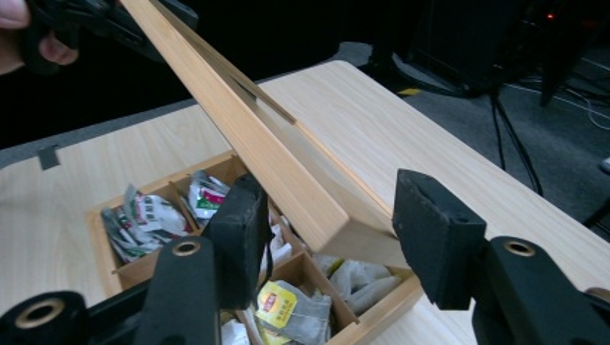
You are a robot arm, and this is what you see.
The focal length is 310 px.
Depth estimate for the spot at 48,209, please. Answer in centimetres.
37.9 centimetres.
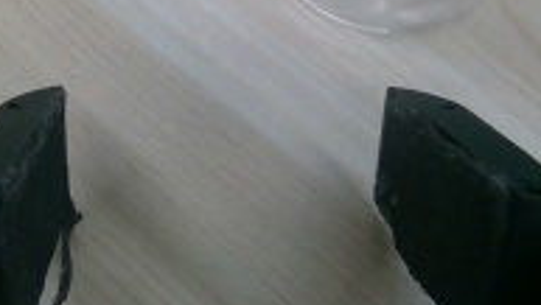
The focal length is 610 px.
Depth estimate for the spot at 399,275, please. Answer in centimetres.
11.1 centimetres.
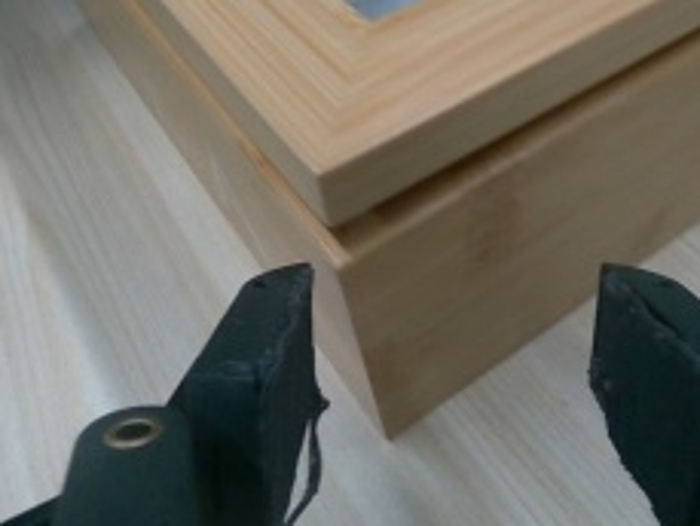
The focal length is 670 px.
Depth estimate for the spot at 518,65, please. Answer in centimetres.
9.9 centimetres.
